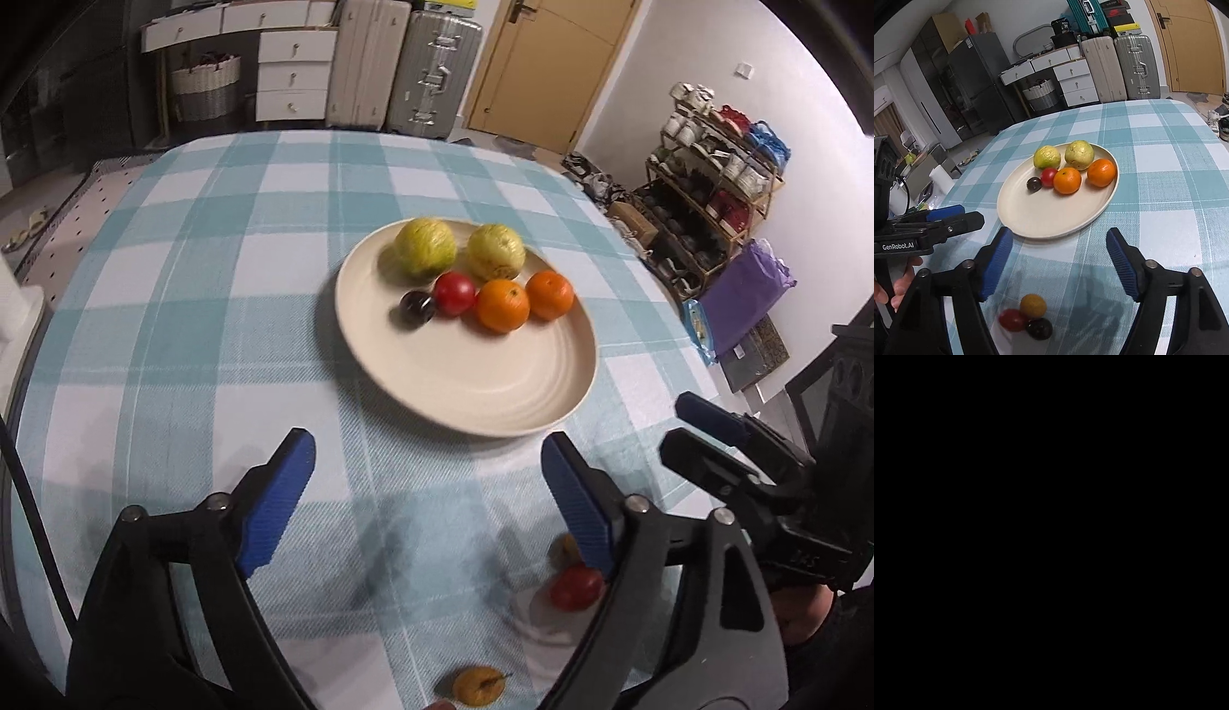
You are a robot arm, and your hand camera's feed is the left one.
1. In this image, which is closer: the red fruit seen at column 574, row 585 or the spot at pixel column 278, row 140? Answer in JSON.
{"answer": "red fruit seen at column 574, row 585"}
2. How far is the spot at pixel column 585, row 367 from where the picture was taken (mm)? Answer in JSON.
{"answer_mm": 231}
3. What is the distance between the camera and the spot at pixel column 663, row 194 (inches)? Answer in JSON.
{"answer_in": 53.7}
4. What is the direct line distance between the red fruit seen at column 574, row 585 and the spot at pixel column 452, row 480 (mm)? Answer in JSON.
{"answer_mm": 96}
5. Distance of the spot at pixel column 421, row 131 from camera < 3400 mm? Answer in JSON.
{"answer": true}
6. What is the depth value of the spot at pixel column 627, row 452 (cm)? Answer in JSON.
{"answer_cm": 22.0}
